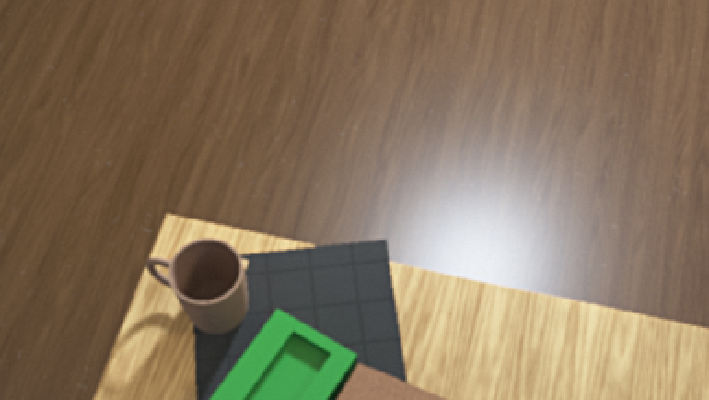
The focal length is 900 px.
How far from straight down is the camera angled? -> Roughly 32°
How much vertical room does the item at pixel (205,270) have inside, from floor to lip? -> Roughly 9 centimeters
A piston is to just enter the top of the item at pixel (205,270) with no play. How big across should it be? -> Roughly 8 centimeters
